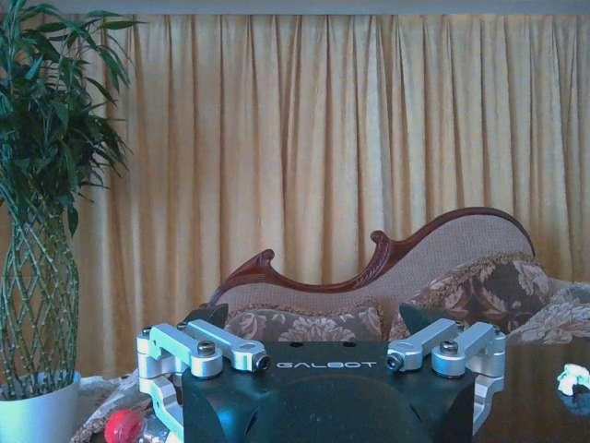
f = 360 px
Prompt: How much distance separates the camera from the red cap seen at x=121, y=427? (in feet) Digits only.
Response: 1.1

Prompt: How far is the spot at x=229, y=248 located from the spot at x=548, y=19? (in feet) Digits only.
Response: 8.6

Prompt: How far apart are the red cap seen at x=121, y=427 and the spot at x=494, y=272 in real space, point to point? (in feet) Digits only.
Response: 5.2

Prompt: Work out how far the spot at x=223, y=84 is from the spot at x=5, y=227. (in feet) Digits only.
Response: 5.1

